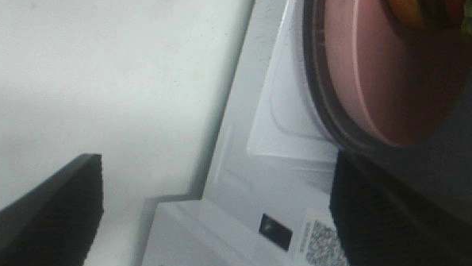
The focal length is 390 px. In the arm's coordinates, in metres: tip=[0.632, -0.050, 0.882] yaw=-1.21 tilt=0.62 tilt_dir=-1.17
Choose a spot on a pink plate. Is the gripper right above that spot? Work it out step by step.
Pink plate: at (398, 77)
Going straight down, the gripper lands at: (76, 69)
Offset right in the image ≈ 0.217 m
Offset up in the image ≈ -0.027 m
Image right, in the arm's axes = (cos(yaw), sin(yaw)) = (cos(-1.21), sin(-1.21)) = (0.353, -0.936)
Image up, in the arm's axes = (-sin(yaw), cos(yaw)) = (0.936, 0.353)
Move = offset right * image right + offset up * image up = 0.217 * (0.353, -0.936) + (-0.027) * (0.936, 0.353) = (0.051, -0.213) m
Target = tip + move = (0.632, -0.050) + (0.051, -0.213) = (0.683, -0.263) m
Length of the move = sqrt(0.051^2 + (-0.213)^2) = 0.219 m
Lined up (within 0.02 m)? 0.219 >= 0.02, so no
